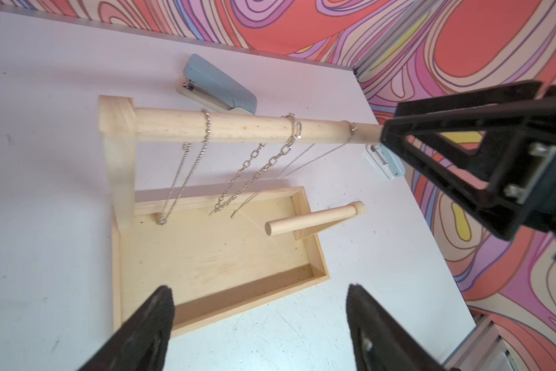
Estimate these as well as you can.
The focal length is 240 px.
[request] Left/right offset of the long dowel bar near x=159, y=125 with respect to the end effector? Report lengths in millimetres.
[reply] left: 53
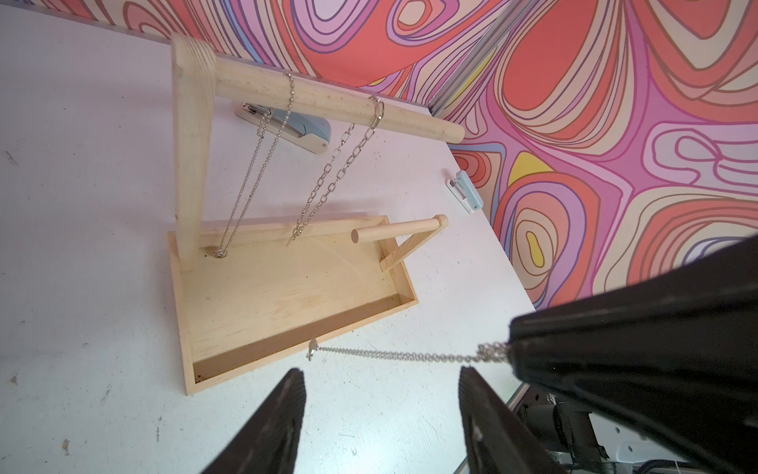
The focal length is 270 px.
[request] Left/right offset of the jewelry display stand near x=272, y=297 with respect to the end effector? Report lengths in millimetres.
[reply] left: 137
